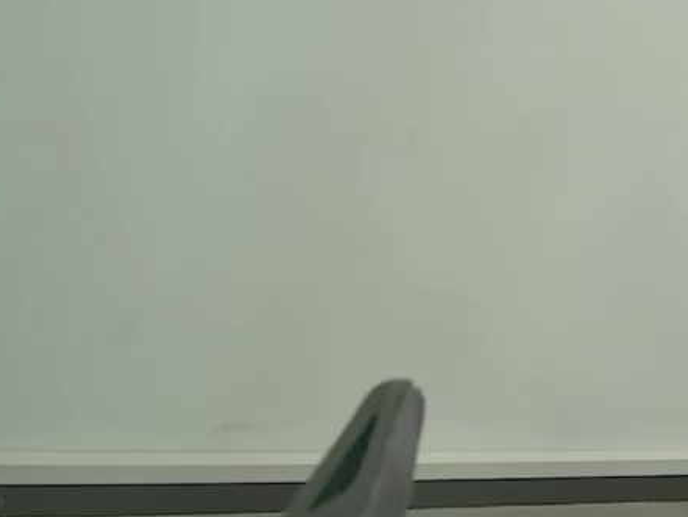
Would the spot at pixel <400, 333> be more than 200 centimeters from the camera in this shot?
No.
Please report the distance between the lens and the spot at pixel <578, 161>. No need to be exact. Answer in a sentence.
From the lens, the spot at pixel <578, 161> is about 60 centimeters away.
What's the distance from my viewpoint to the spot at pixel <153, 244>? No need to be exact. Answer in a sentence.
The depth of the spot at pixel <153, 244> is 63 centimeters.
Tell me the distance from the camera to the spot at pixel <336, 139>. No need to be exact. Answer in a sentence.
The estimated depth of the spot at pixel <336, 139> from the camera is 59 centimeters.
Any idea how far the spot at pixel <400, 333> is from the spot at pixel <153, 244>? No need to be exact. Answer in a sentence.
distance from the spot at pixel <400, 333> to the spot at pixel <153, 244> is roughly 20 centimeters
